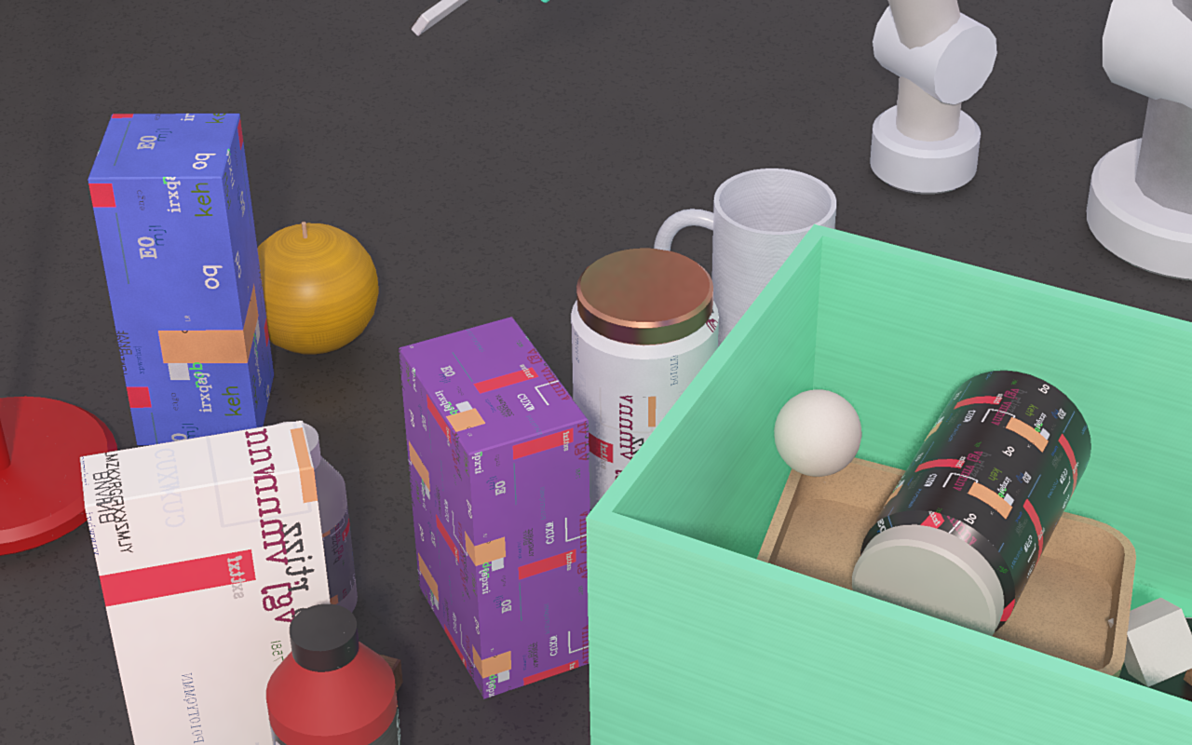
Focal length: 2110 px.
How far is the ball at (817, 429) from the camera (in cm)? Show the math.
Real span ~ 4.2 cm
Edge pixels: (817, 389), (817, 476)
Apparent span = 476 - 389 = 87 px
Depth = focal length * real span / apparent span = 2110 * 4.2 / 87 = 101.9 cm
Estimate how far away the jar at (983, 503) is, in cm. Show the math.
Real span ~ 7.2 cm
Edge pixels: (910, 465), (1050, 537)
Apparent span = sqrt((1050 - 910)**2 + (537 - 465)**2) = 157 px
Depth = focal length * real span / apparent span = 2110 * 7.2 / 157 = 96.8 cm
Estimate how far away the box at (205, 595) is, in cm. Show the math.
Real span ~ 10.0 cm
Edge pixels: (107, 612), (326, 576)
Apparent span = sqrt((326 - 107)**2 + (612 - 576)**2) = 222 px
Depth = focal length * real span / apparent span = 2110 * 10.0 / 222 = 95.0 cm
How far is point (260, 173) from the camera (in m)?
1.48
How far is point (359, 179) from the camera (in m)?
1.47
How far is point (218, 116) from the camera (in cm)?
117.6
